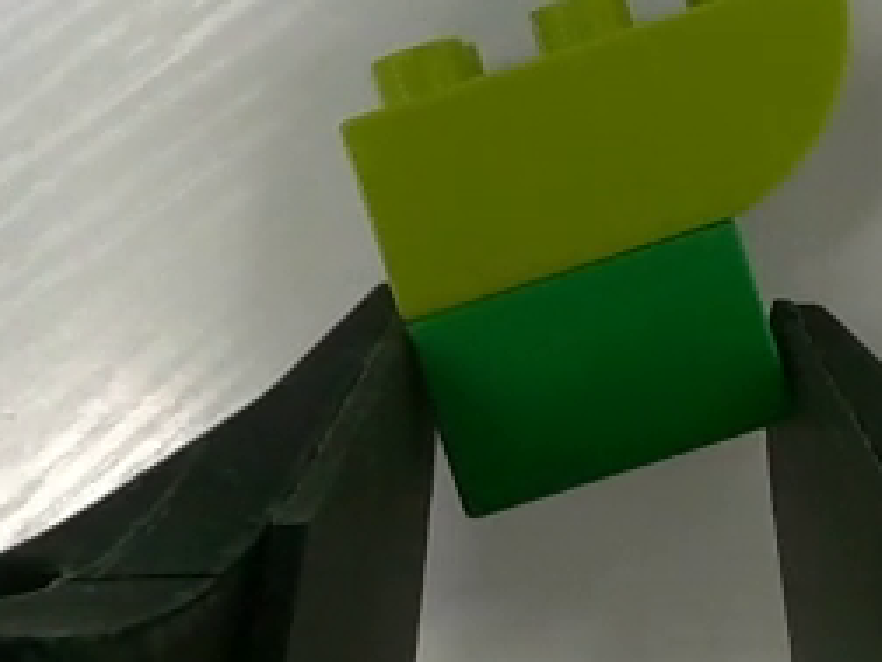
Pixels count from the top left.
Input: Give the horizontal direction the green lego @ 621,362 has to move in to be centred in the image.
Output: left
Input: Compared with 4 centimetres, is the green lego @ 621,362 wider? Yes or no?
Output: no
